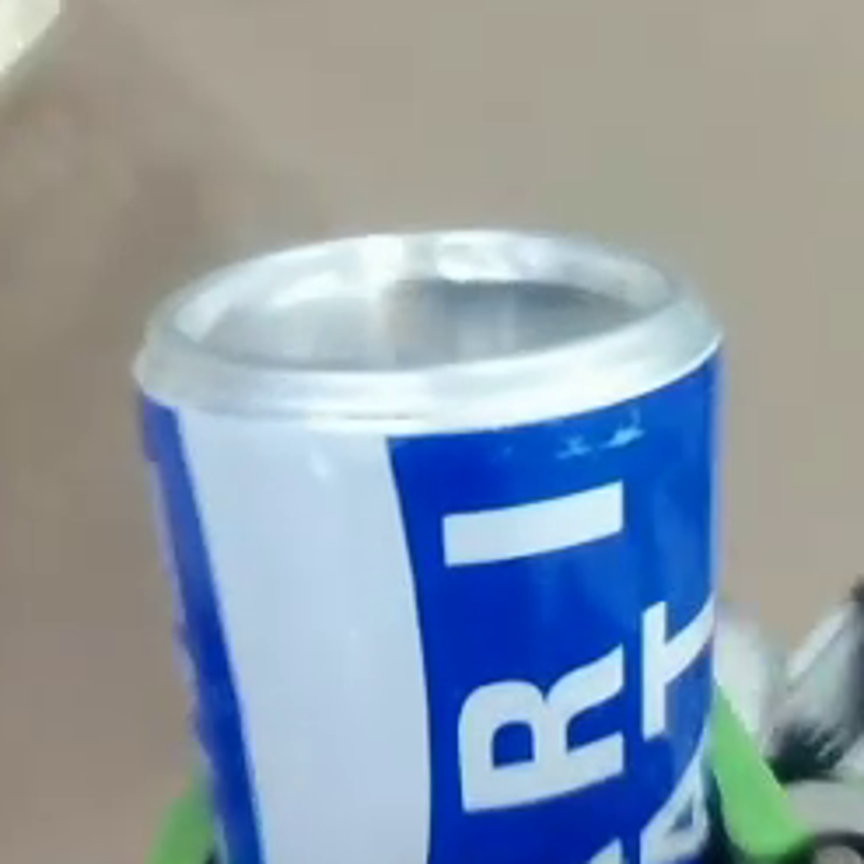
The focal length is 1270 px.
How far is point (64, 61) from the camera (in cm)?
36.5
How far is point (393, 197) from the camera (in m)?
0.400
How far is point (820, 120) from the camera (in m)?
0.440
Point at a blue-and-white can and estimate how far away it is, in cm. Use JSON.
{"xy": [435, 445], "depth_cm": 9.0}
